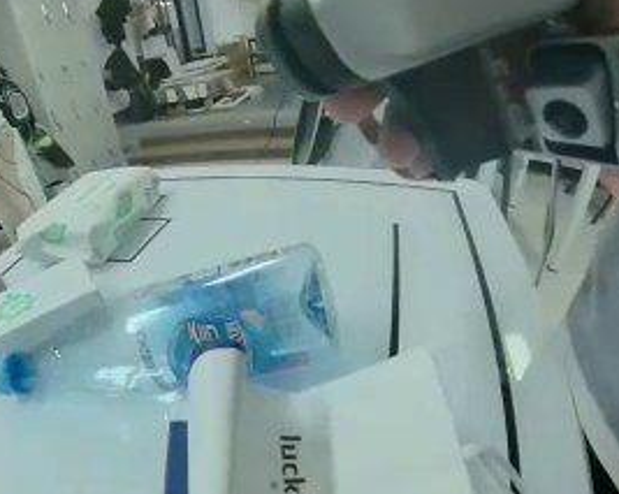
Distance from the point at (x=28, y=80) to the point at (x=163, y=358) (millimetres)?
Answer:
3232 mm
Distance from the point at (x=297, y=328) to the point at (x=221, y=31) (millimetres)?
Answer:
5705 mm
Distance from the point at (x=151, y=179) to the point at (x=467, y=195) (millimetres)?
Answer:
386 mm
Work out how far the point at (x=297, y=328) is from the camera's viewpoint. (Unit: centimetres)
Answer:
18 cm
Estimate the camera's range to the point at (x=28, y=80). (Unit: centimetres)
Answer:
220 cm
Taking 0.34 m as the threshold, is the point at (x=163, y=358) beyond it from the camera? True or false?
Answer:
false
